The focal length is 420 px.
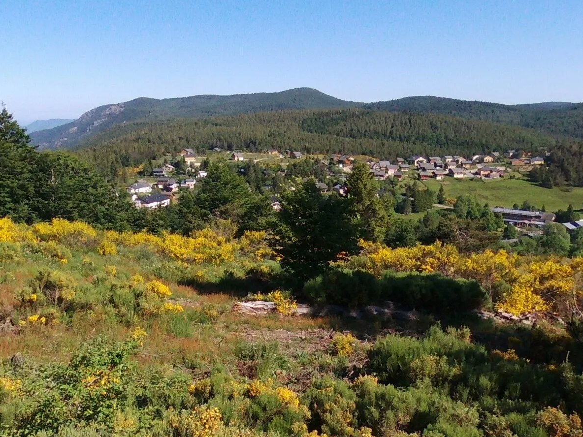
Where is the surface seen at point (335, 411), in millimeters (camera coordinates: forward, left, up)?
(5528, -550, -2511)

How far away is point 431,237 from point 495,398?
97.6 ft

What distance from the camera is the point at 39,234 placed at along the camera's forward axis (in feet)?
53.8

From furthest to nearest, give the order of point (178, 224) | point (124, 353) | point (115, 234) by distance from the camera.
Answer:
1. point (178, 224)
2. point (115, 234)
3. point (124, 353)

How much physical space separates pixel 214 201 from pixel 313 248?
27217mm

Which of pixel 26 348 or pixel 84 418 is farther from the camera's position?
pixel 26 348

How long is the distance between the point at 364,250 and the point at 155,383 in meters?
14.1

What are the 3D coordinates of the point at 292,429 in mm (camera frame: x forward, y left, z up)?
(5088, 2, -2561)

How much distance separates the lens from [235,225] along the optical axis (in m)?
30.9

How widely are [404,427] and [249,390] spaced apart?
2.12 metres

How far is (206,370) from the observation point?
6938 millimetres

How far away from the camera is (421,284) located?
38.6 feet

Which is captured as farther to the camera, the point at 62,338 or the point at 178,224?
the point at 178,224

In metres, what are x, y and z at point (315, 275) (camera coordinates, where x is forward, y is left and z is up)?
(12.06, -0.64, -1.64)

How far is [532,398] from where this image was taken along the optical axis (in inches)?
251

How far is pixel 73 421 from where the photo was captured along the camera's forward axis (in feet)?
13.5

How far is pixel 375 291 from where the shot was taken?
38.2 feet

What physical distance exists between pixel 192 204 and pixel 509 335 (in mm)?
32719

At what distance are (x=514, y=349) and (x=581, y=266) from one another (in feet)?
19.7

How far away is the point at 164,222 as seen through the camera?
3848 cm

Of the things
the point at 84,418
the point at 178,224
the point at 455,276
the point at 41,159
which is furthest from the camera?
the point at 178,224

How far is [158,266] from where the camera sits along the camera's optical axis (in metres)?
13.9

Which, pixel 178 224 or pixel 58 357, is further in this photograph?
pixel 178 224
